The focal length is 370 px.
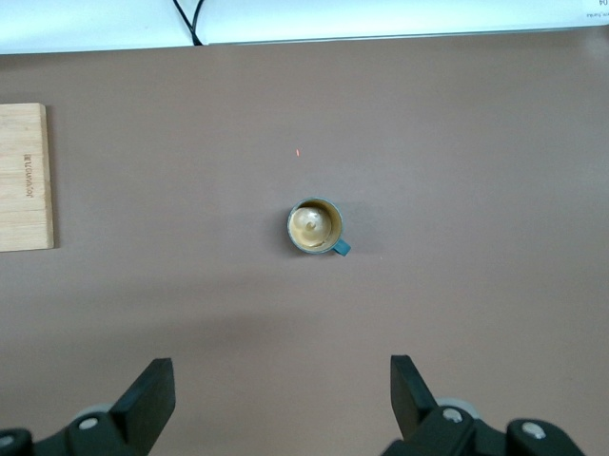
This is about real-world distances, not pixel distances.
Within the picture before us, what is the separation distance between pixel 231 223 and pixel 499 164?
0.476m

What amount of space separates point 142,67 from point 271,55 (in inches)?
8.64

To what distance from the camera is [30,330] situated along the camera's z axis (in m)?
0.601

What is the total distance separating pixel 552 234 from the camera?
646mm

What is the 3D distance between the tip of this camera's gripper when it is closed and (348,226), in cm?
47.7

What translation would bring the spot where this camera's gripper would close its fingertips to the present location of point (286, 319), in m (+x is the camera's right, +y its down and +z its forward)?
(-0.023, 0.093, 0.458)

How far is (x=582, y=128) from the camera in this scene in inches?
25.64

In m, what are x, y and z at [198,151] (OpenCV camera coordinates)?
(-0.183, -0.132, 0.619)

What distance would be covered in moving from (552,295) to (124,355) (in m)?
0.744

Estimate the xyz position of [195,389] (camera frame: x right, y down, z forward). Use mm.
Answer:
(-186, 267, 612)

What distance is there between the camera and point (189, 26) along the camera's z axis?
0.620m

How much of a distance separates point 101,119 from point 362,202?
1.512ft

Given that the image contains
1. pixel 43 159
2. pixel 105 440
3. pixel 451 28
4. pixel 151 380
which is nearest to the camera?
pixel 105 440

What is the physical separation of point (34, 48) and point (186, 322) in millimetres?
521

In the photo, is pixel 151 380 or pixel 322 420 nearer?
pixel 151 380

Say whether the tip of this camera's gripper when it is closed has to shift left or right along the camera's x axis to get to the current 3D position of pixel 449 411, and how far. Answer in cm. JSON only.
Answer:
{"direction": "right", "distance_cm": 5.2}

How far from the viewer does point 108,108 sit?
24.14 inches

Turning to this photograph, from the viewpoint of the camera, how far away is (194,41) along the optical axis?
2.042ft

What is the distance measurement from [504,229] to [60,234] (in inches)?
29.80

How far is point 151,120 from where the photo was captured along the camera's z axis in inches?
24.26

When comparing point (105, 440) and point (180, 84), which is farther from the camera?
point (180, 84)

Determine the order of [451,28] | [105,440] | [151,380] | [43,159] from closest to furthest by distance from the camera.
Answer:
[105,440], [151,380], [43,159], [451,28]

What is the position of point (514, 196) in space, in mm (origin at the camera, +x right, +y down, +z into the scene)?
(365, -59, 644)

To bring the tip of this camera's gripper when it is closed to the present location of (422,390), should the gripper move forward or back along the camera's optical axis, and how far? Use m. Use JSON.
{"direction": "back", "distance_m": 0.045}

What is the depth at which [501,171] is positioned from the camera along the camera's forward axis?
64.3 cm

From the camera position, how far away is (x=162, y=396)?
0.138 meters
